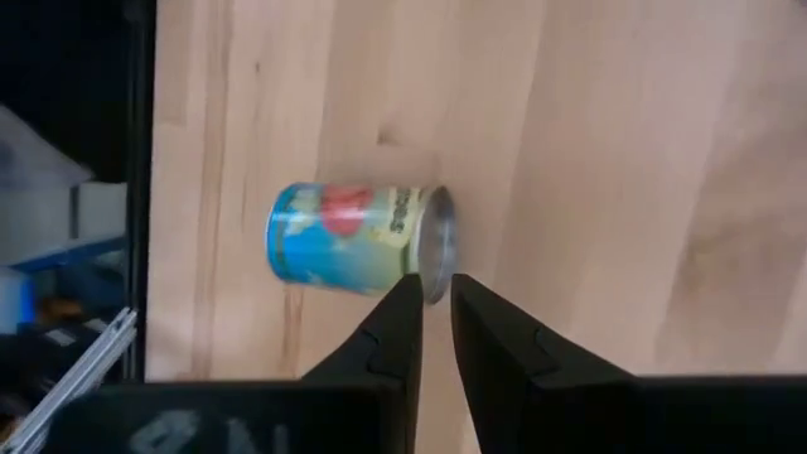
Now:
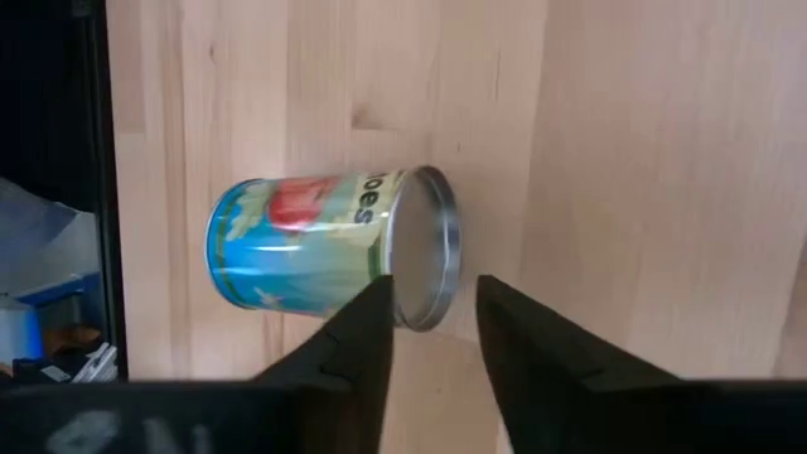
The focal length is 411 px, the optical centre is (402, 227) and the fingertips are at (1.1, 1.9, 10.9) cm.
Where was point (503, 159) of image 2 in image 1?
[493, 178]
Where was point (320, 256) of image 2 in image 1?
[363, 253]
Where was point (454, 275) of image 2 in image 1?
[451, 265]
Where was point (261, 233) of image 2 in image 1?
[316, 233]
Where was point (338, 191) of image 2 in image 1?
[376, 204]
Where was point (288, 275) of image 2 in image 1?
[335, 264]
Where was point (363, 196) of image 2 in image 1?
[396, 210]
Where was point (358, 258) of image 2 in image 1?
[392, 257]
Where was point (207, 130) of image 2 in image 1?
[247, 132]
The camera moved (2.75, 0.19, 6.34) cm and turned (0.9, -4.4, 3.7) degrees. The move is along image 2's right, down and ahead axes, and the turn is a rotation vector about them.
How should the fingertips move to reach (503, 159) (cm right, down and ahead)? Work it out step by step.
Match in image 1: (493, 178)
Lens distortion: small
Without the rotation = (493, 178) rotated by (-0.9, 4.4, -3.7) degrees = (523, 177)
Disparity in x = 523 - 503 = 20 px
Pixels from centre = 523 - 402 = 121 px
Depth = (focal length · move right - pixels from centre · move ahead) / disparity = (411 · 2.75 - 121 · 6.34) / 20 = (1130.25 - 767.14) / 20 = 363.11 / 20 = 18.2 cm
Right of the camera = (x - centre x) · depth / focal length = (503 - 402) · 18.2 / 411 = 4.5 cm
Down from the camera = (y - centre y) · depth / focal length = (159 - 227) · 18.2 / 411 = -3.0 cm
Offset = (right, down, depth) - fingertips = (4.5, -3.0, 18.2) - (1.1, 1.9, 10.9) = (3.4, -4.9, 7.3) cm
Between the fingers? no
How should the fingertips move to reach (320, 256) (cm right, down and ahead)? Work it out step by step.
Match in image 1: (363, 253)
Lens distortion: small
Without the rotation = (363, 253) rotated by (-0.9, 4.4, -3.7) degrees = (397, 261)
Disparity in x = 397 - 320 = 77 px
Pixels from centre = 397 - 402 = -5 px
Depth = (focal length · move right - pixels from centre · move ahead) / disparity = (411 · 2.75 - (-5) · 6.34) / 77 = (1130.25 - (-31.7)) / 77 = 1161.95 / 77 = 15.1 cm
Right of the camera = (x - centre x) · depth / focal length = (320 - 402) · 15.1 / 411 = -3.0 cm
Down from the camera = (y - centre y) · depth / focal length = (256 - 227) · 15.1 / 411 = 1.1 cm
Offset = (right, down, depth) - fingertips = (-3.0, 1.1, 15.1) - (1.1, 1.9, 10.9) = (-4.1, -0.8, 4.2) cm
Between the fingers? no
